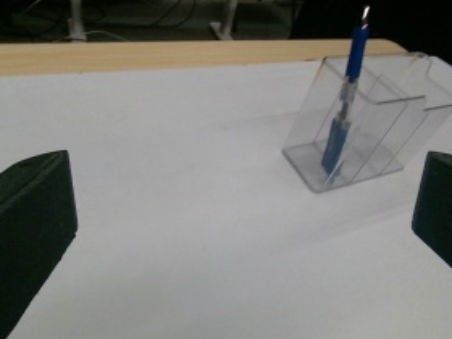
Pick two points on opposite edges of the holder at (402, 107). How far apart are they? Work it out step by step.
Actual size: about 14.9 cm
Edges: (290, 135), (446, 90)
Size in the image = sqrt((446 - 290)^2 + (135 - 90)^2) = 162 px
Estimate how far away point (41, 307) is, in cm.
20.3
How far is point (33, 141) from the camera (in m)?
0.290
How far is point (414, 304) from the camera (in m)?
0.255
